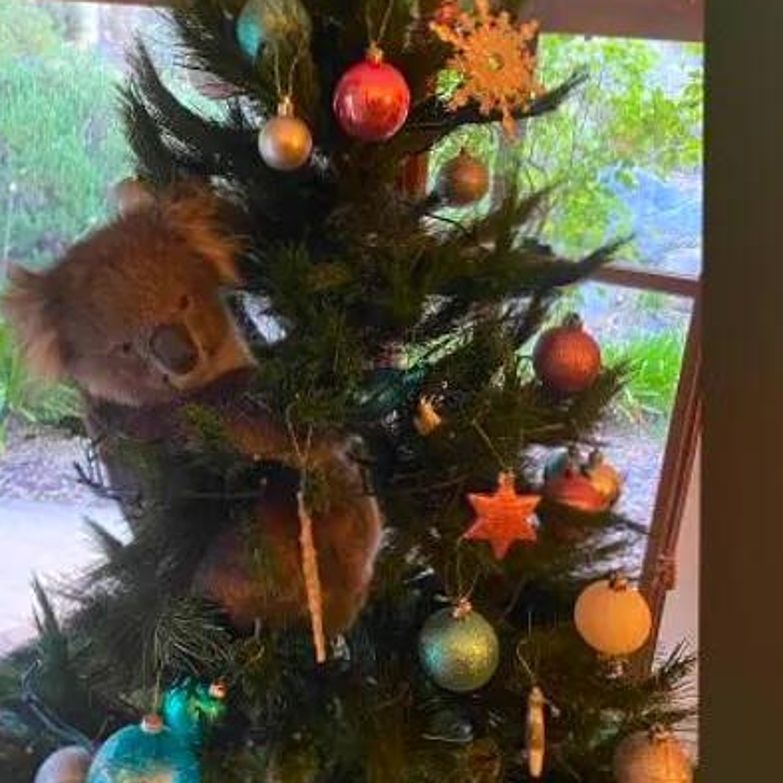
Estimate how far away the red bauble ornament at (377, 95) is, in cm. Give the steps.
Edge pixels: (342, 130), (403, 73)
True span: about 5.7 cm
Apparent span = sqrt((403 - 342)^2 + (130 - 73)^2) = 83 px
Focal length: about 960 px
Distance = focal length * true span / apparent span = 960 * 5.7 / 83 = 65.9 cm
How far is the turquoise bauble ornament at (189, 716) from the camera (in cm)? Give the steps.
Edge pixels: (160, 709), (225, 709)
True span: about 4.7 cm
Apparent span = 225 - 160 = 65 px
Distance = focal length * true span / apparent span = 960 * 4.7 / 65 = 69.4 cm
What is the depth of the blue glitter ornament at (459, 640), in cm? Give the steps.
Edge pixels: (459, 599), (459, 692)
True span: about 6.5 cm
Apparent span = 692 - 599 = 93 px
Distance = focal length * true span / apparent span = 960 * 6.5 / 93 = 67.1 cm
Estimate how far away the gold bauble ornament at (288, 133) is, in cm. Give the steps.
Edge pixels: (284, 96), (284, 170)
True span: about 5.2 cm
Apparent span = 170 - 96 = 74 px
Distance = focal length * true span / apparent span = 960 * 5.2 / 74 = 67.5 cm
